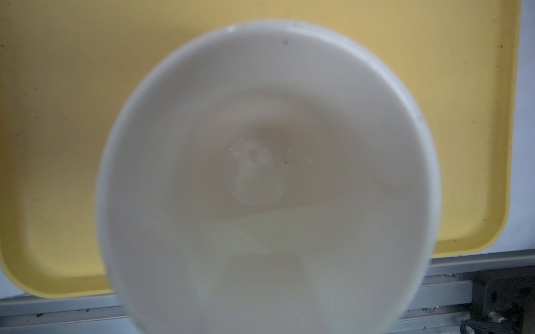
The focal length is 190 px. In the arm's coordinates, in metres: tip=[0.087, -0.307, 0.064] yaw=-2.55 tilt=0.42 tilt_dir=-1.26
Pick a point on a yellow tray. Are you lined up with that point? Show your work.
Yellow tray: pixel (80, 49)
Going straight down, the gripper lands at: (254, 226)
Offset right in the image ~ -0.116 m
Offset up in the image ~ 0.119 m
Image right, in the arm's axes = (cos(yaw), sin(yaw)) = (cos(-2.55), sin(-2.55)) = (-0.830, -0.558)
Image up, in the arm's axes = (-sin(yaw), cos(yaw)) = (0.558, -0.830)
Move = offset right * image right + offset up * image up = -0.116 * (-0.830, -0.558) + 0.119 * (0.558, -0.830) = (0.163, -0.034) m
New position = tip + move = (0.087, -0.307) + (0.163, -0.034) = (0.250, -0.341) m
Length of the move = sqrt(0.163**2 + (-0.034)**2) = 0.167 m
Lined up (within 0.02 m)? 0.167 >= 0.02, so no
